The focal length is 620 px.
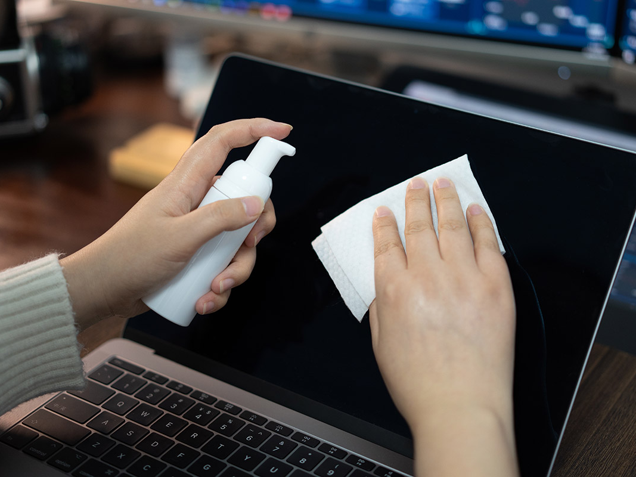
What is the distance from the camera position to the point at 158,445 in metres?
0.41

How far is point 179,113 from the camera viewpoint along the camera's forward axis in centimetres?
98

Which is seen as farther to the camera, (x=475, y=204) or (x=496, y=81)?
(x=496, y=81)

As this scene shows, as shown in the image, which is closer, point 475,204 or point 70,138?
point 475,204

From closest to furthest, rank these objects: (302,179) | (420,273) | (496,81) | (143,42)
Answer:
(420,273) < (302,179) < (496,81) < (143,42)

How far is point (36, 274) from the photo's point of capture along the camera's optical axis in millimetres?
423

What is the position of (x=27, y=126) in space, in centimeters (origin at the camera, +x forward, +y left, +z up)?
(89, 41, 16)

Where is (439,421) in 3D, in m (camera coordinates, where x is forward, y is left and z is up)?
(0.34, -0.07, -0.10)

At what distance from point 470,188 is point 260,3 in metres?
0.56

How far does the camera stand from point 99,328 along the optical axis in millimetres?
559

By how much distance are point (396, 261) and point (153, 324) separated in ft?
0.74

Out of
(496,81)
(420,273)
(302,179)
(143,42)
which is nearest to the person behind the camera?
(420,273)

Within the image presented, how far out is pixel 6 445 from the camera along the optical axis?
1.36 ft

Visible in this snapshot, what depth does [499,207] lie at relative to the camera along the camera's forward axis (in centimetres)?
43

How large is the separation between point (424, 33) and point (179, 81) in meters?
0.43

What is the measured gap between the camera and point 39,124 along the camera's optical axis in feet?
2.96

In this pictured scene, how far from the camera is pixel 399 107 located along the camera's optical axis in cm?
48

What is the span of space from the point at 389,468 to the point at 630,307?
0.30 metres

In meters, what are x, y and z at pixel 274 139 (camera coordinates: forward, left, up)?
(0.42, 0.03, 0.07)

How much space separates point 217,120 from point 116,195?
307 millimetres

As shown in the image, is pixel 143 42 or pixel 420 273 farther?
pixel 143 42

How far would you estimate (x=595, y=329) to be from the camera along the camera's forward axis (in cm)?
39

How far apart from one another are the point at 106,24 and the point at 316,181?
914 millimetres
